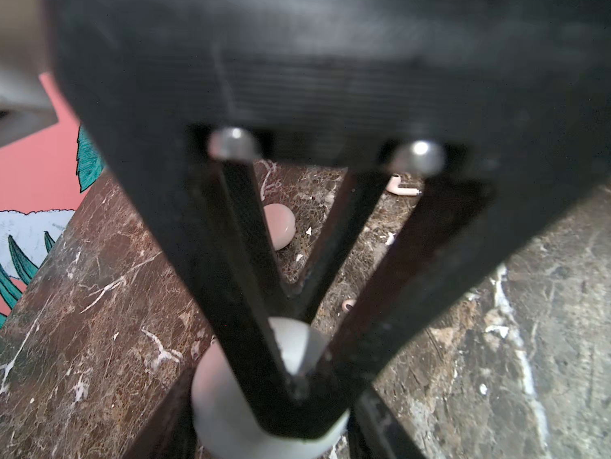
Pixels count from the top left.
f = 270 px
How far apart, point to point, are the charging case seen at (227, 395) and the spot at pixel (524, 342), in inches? 8.5 in.
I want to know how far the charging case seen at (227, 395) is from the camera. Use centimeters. 7.2 cm.
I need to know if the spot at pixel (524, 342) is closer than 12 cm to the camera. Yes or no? No.
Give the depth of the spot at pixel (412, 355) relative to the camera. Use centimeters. 22.0 cm.
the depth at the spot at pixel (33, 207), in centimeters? 42.4 cm.
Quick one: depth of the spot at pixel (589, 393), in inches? 7.5 in.
